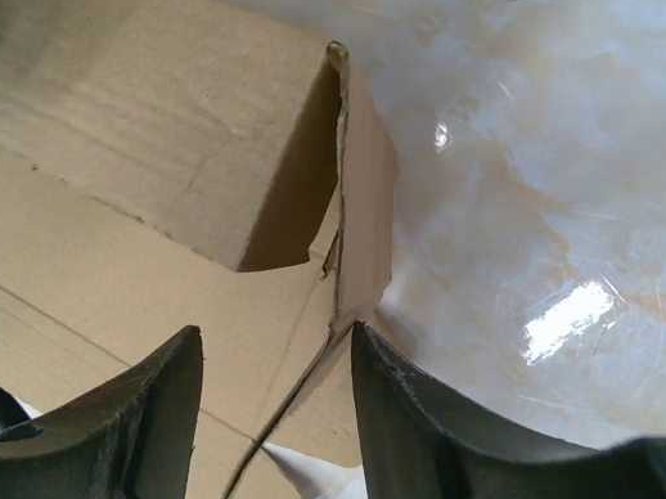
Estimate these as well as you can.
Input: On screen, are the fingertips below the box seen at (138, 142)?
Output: yes
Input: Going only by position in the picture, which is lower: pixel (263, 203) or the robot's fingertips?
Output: the robot's fingertips
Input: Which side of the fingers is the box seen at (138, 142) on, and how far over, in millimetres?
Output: 29 millimetres to the left
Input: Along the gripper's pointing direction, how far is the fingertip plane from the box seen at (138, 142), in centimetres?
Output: 1.0 centimetres
